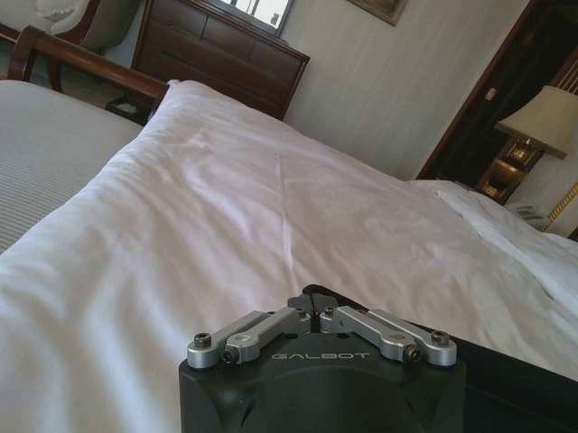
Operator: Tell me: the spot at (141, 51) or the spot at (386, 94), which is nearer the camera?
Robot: spot at (141, 51)
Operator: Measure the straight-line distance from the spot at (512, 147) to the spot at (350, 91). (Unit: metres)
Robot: 1.44
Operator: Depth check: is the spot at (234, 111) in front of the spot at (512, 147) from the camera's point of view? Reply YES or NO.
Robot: YES
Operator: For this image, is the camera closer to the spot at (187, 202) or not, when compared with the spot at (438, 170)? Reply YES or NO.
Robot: YES
